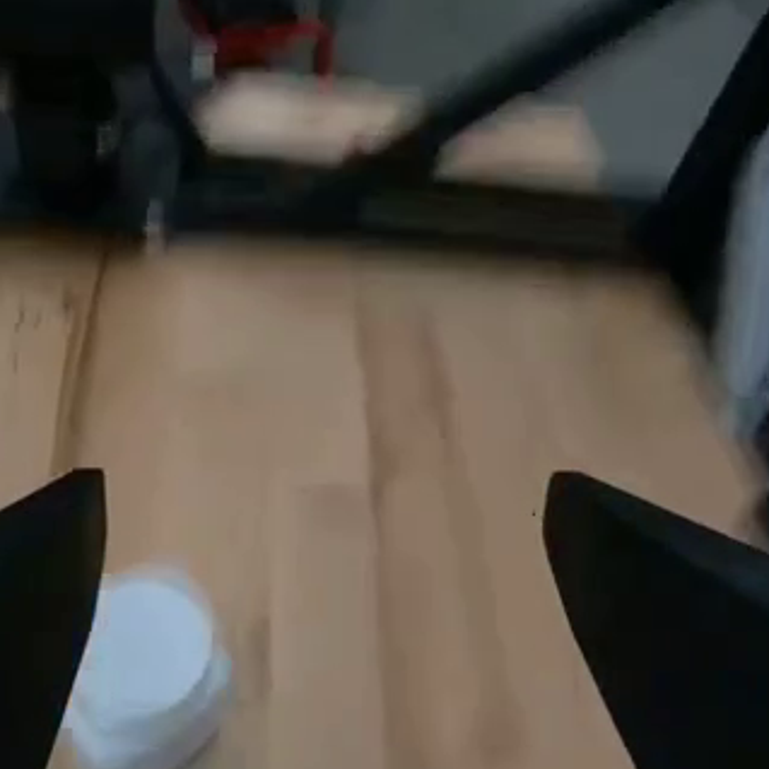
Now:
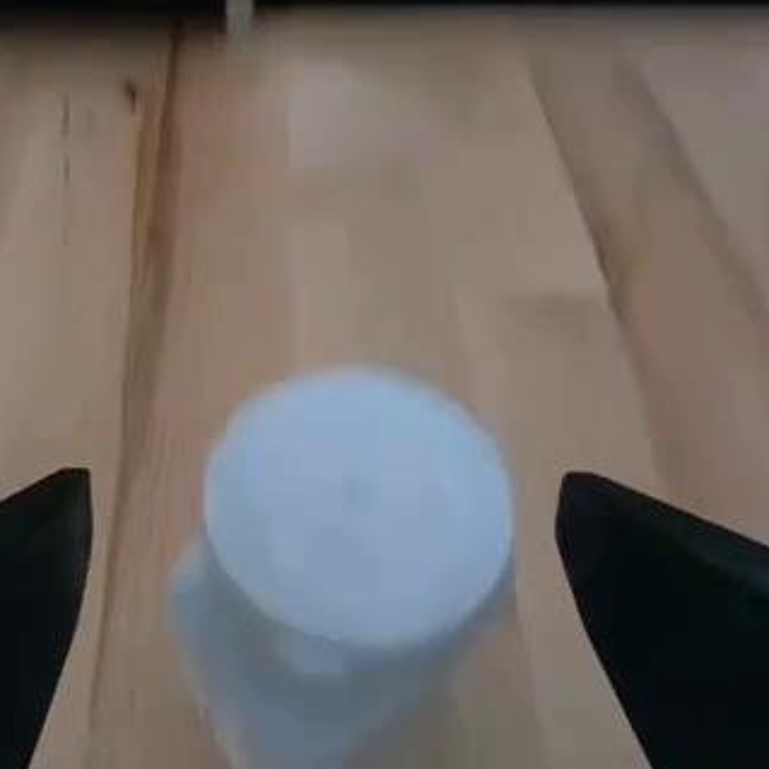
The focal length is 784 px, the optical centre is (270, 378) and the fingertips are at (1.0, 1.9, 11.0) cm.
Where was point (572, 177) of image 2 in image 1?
[366, 388]
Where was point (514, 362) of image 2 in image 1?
[299, 541]
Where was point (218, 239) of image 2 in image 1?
[116, 428]
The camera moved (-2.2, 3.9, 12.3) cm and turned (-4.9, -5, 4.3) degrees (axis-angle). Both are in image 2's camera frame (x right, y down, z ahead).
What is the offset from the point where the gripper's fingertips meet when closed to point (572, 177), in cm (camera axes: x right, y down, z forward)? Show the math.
Same point in image 1: (366, 388)
Lens distortion: small
Without the rotation = (366, 388) rotated by (4.9, 5, -4.3) degrees = (435, 311)
Shift in x = 435 - 572 = -137 px
Pixels from centre = 435 - 270 = 165 px
Depth = (focal length * move right - pixels from centre * move ahead) / shift = (784 * (-2.2) - 165 * 12.3) / (-137) = (-1724.8 - 2029.5) / (-137) = -3754.3 / (-137) = 27.4 cm
Right of the camera = (x - centre x) * depth / focal length = (572 - 270) * 27.4 / 784 = 10.6 cm
Down from the camera = (y - centre y) * depth / focal length = (177 - 378) * 27.4 / 784 = -7.0 cm
From the fingertips = (right, down, depth) - fingertips = (10.6, -7.0, 27.4) - (1.0, 1.9, 11.0) = (9.6, -8.9, 16.4) cm
Would closing now pinch that exact spot? no
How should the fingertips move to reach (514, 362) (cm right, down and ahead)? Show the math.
Same point in image 1: (299, 541)
Lens distortion: small
Without the rotation = (299, 541) rotated by (4.9, 5, -4.3) degrees = (377, 468)
Shift in x = 377 - 514 = -137 px
Pixels from centre = 377 - 270 = 107 px
Depth = (focal length * move right - pixels from centre * move ahead) / shift = (784 * (-2.2) - 107 * 12.3) / (-137) = (-1724.8 - 1316.1) / (-137) = -3040.9 / (-137) = 22.2 cm
Right of the camera = (x - centre x) * depth / focal length = (514 - 270) * 22.2 / 784 = 6.9 cm
Down from the camera = (y - centre y) * depth / focal length = (362 - 378) * 22.2 / 784 = -0.5 cm
From the fingertips = (right, down, depth) - fingertips = (6.9, -0.5, 22.2) - (1.0, 1.9, 11.0) = (5.9, -2.4, 11.2) cm
Would closing now pinch that exact spot? no
